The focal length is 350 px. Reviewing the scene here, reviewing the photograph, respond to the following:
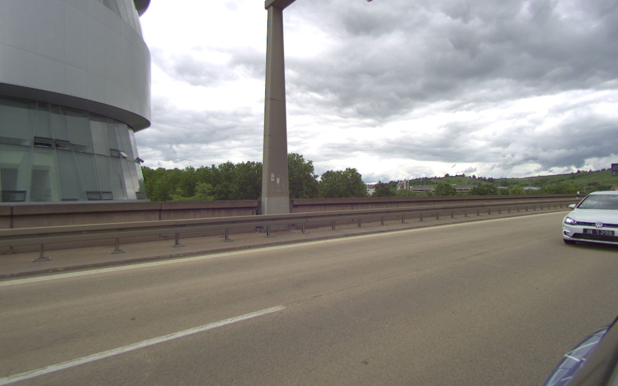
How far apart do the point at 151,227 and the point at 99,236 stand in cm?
104

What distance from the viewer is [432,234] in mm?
11250

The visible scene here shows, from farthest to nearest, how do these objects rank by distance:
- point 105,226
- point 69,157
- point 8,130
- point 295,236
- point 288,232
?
point 69,157 > point 8,130 > point 288,232 > point 295,236 > point 105,226

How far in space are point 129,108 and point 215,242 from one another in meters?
26.2

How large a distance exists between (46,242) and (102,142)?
2544 centimetres

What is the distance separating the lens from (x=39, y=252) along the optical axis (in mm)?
7127

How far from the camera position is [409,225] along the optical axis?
515 inches

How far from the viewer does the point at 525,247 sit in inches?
346

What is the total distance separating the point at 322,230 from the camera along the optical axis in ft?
36.9

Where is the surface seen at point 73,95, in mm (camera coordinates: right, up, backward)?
(-16707, 6652, -23900)

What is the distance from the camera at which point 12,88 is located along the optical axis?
2094cm

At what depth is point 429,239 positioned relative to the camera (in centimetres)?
1020

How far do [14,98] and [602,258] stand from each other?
30506mm

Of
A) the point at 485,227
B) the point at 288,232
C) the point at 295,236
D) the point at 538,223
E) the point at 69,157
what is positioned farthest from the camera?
the point at 69,157

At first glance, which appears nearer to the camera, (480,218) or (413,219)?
(413,219)

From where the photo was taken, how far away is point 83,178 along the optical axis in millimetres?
25560

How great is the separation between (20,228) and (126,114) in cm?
2669

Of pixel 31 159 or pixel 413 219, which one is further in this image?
pixel 31 159

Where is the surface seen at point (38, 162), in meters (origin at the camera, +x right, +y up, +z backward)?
(-18.26, 1.99, -22.73)

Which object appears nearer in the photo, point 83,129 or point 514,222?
point 514,222

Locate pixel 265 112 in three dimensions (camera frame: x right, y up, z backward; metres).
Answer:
(-1.40, 2.53, -11.14)

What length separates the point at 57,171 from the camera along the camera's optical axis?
927 inches

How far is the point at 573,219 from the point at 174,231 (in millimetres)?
10220
